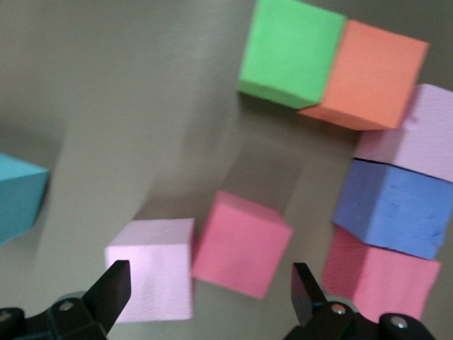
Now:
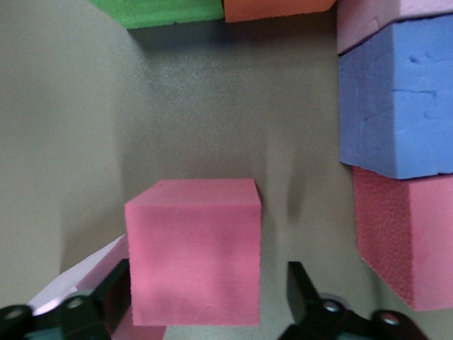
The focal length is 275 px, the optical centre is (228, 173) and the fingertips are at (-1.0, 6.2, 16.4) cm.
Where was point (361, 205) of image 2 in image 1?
[335, 250]
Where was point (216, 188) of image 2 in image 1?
[260, 210]
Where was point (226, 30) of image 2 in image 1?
[294, 116]
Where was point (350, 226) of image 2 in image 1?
[322, 261]
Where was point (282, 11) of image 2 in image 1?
[334, 121]
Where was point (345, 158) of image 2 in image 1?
[336, 219]
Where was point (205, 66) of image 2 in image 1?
[274, 132]
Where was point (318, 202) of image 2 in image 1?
[309, 239]
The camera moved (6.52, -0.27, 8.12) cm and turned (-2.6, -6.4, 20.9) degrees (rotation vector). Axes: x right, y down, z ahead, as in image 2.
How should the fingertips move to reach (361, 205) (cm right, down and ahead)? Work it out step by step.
Same point in image 1: (335, 250)
Lens distortion: small
Without the rotation = (335, 250) rotated by (2.6, 6.4, -20.9) degrees = (390, 190)
Shift in x = 390 - 361 = 29 px
Pixels from centre = 390 - 228 = 162 px
Depth = (focal length · move right - pixels from centre · move ahead) / shift = (275 · 6.52 - 162 · 8.12) / 29 = (1793 - 1315.44) / 29 = 477.56 / 29 = 16.5 cm
Right of the camera = (x - centre x) · depth / focal length = (361 - 228) · 16.5 / 275 = 8.0 cm
Down from the camera = (y - centre y) · depth / focal length = (205 - 173) · 16.5 / 275 = 1.9 cm
Offset = (right, down, depth) - fingertips = (8.0, 1.9, 16.5) - (-1.0, 6.2, 16.4) = (9.0, -4.3, 0.1) cm
If I closed now, would that point be between the fingertips? no
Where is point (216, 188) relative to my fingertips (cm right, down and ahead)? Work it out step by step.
Same point in image 1: (260, 210)
Lens distortion: small
Without the rotation = (260, 210) rotated by (2.6, 6.4, -20.9) degrees = (300, 179)
Shift in x = 300 - 216 = 84 px
Pixels from centre = 300 - 228 = 72 px
Depth = (focal length · move right - pixels from centre · move ahead) / shift = (275 · 6.52 - 72 · 8.12) / 84 = (1793 - 584.64) / 84 = 1208.36 / 84 = 14.4 cm
Right of the camera = (x - centre x) · depth / focal length = (216 - 228) · 14.4 / 275 = -0.6 cm
Down from the camera = (y - centre y) · depth / focal length = (188 - 173) · 14.4 / 275 = 0.8 cm
Offset = (right, down, depth) - fingertips = (-0.6, 0.8, 14.4) - (-1.0, 6.2, 16.4) = (0.4, -5.4, -2.0) cm
If I closed now, would that point be between the fingertips? no
